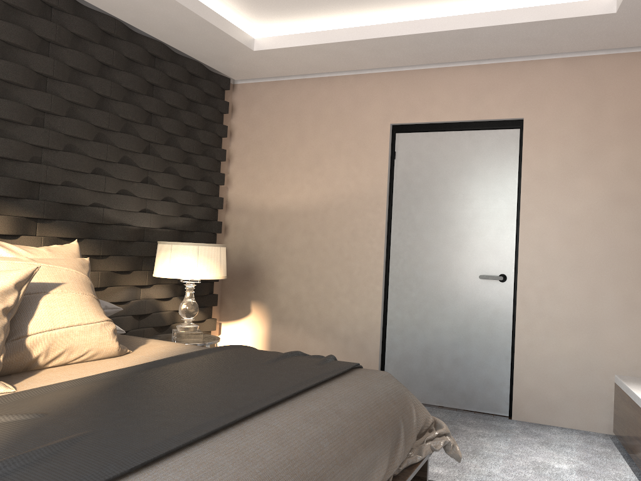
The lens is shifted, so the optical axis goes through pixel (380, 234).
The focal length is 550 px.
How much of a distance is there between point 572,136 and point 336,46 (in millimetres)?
1724

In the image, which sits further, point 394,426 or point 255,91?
point 255,91

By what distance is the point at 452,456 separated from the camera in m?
2.51

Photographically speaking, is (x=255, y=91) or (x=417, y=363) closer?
(x=417, y=363)

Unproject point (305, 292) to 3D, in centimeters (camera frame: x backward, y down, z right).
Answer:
(-442, 46, -60)

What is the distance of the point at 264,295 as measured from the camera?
4556 millimetres

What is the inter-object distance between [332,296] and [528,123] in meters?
1.96

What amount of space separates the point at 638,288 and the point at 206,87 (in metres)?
3.47

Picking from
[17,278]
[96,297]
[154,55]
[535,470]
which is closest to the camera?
[17,278]

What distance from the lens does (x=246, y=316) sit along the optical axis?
461 centimetres

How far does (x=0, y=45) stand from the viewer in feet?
9.25

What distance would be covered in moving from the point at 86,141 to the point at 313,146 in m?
1.68

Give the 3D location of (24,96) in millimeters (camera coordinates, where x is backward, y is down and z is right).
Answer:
(-2957, -745, -1913)

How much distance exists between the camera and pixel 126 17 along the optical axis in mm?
3462

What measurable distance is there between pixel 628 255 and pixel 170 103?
3.32m

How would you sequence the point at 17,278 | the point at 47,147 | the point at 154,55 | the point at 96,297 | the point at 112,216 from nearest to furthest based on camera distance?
the point at 17,278, the point at 96,297, the point at 47,147, the point at 112,216, the point at 154,55

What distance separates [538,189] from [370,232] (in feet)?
4.20

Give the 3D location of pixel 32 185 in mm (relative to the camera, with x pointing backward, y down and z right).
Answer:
(-3021, -274, -1913)

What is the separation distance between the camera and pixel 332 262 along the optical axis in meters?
4.35

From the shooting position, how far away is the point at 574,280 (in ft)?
12.1

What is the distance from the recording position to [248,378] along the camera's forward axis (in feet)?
6.39

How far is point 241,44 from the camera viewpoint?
12.6ft

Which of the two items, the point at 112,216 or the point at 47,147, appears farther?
the point at 112,216
